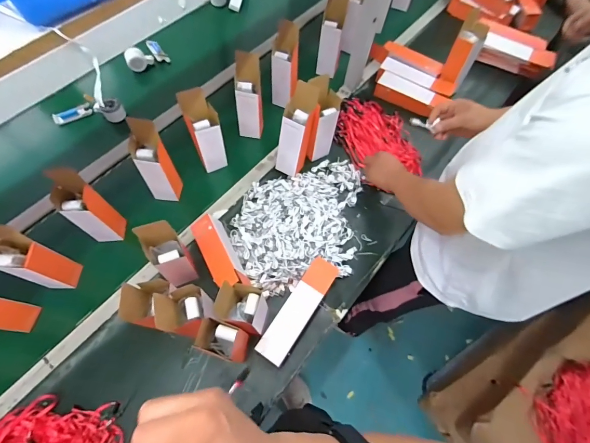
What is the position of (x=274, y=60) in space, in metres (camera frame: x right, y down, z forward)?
(-0.058, -0.456, 0.907)

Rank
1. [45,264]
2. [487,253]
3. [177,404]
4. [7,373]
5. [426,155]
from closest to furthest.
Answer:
[177,404], [487,253], [45,264], [7,373], [426,155]

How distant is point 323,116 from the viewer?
0.814 m

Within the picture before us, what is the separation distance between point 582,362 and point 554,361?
60 mm

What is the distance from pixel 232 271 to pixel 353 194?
1.352ft

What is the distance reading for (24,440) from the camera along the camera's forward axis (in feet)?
2.031

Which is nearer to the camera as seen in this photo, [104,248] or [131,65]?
[104,248]

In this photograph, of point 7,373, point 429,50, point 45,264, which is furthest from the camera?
point 429,50

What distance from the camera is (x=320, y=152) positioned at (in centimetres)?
94.3

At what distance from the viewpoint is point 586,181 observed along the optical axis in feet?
1.027

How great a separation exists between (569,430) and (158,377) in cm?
96.9

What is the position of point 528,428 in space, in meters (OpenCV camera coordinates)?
(0.578, 0.512, 0.790)

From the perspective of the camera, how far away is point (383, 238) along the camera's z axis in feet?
2.846

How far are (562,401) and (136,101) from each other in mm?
1543

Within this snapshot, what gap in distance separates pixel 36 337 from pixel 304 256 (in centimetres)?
71.0

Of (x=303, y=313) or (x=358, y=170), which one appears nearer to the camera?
(x=303, y=313)

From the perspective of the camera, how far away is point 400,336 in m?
1.503

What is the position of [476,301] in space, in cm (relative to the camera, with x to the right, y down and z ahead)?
(37.8, 16.7, 66.5)

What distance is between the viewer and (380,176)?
31.03 inches

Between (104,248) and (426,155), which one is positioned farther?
(426,155)

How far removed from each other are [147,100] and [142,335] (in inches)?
32.90

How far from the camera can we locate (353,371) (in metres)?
1.410

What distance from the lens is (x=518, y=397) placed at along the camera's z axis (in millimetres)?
829
